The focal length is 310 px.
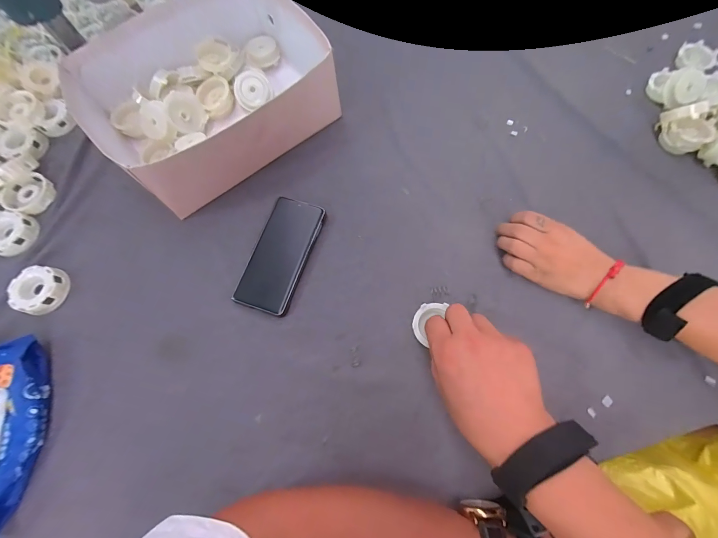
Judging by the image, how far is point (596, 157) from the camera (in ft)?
1.48

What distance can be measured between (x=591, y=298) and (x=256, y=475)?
415 mm

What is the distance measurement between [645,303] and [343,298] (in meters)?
0.32

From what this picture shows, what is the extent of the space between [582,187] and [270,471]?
541 mm

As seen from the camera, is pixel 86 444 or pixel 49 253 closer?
pixel 86 444

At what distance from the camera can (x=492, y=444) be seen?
245 millimetres

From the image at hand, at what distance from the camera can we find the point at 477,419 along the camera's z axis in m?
0.25

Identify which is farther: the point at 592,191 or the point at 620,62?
the point at 620,62

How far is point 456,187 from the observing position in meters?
0.45

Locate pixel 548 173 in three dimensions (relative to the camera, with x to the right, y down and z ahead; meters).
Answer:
(0.277, -0.140, 0.454)

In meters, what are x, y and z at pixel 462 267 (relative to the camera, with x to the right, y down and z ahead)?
(0.135, -0.002, 0.405)

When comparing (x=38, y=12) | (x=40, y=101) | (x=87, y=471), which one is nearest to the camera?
(x=87, y=471)

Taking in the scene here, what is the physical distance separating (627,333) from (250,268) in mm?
461

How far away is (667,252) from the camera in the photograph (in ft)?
1.28

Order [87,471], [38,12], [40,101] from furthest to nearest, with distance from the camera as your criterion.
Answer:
[40,101] → [38,12] → [87,471]

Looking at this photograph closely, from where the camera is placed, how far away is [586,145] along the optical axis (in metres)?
0.46

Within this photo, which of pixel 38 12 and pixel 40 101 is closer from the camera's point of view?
pixel 38 12

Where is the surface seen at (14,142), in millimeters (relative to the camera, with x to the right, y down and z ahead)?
(-532, -195, 479)

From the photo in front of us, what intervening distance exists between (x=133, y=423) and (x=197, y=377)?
8.0 cm

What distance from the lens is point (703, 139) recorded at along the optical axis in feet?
1.38

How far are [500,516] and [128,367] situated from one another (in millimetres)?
432

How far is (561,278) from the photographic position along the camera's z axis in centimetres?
36.2

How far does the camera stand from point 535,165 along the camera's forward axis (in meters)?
0.46
